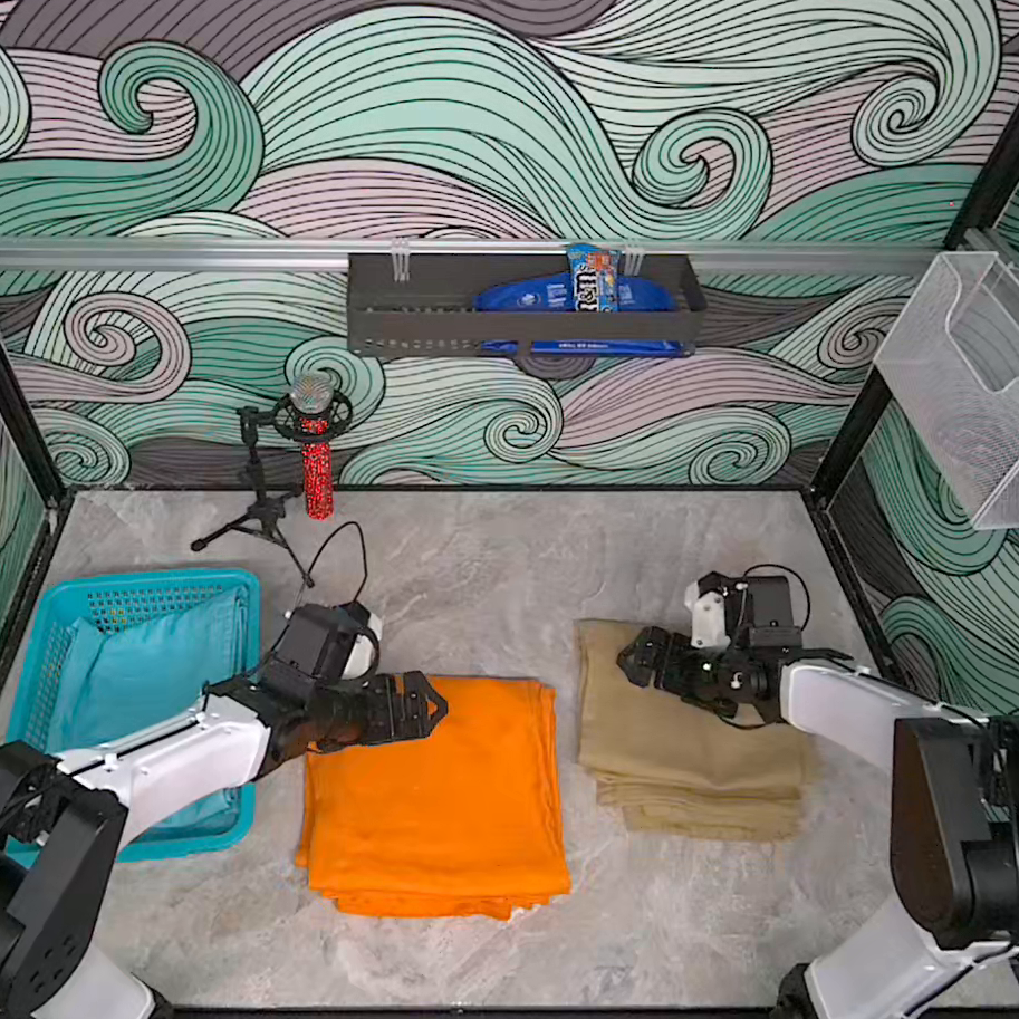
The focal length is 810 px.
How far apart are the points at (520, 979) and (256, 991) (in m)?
0.260
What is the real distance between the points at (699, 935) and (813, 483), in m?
0.744
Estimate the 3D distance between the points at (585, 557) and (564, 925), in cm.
50.4
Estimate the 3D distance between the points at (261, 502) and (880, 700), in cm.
77.0
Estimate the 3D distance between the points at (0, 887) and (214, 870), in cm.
43.1
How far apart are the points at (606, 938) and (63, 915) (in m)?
0.582
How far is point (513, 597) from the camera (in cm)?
110.9
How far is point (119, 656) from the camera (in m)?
0.984
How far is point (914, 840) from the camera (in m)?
0.503
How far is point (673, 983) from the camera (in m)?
0.798
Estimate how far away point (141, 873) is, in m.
0.871
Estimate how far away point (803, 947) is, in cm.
82.4
